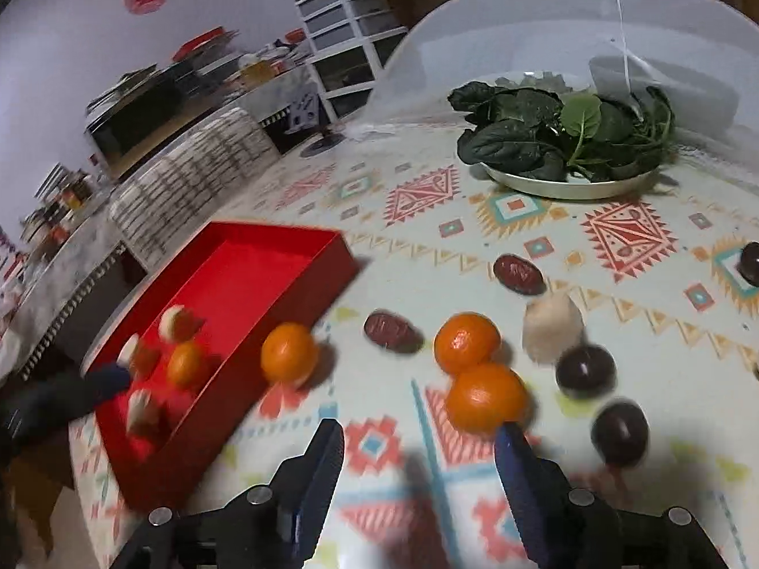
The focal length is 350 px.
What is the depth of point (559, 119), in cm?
22.4
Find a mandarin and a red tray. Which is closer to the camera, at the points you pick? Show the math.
Mandarin: at (468, 340), depth ≈ 15.5 cm
Red tray: at (249, 278), depth ≈ 29.5 cm
Depths: 15.5 < 29.5
Closer to the camera: mandarin
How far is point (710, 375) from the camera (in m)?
0.134
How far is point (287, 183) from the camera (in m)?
0.431
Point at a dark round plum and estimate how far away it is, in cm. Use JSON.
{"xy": [621, 428], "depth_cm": 11.7}
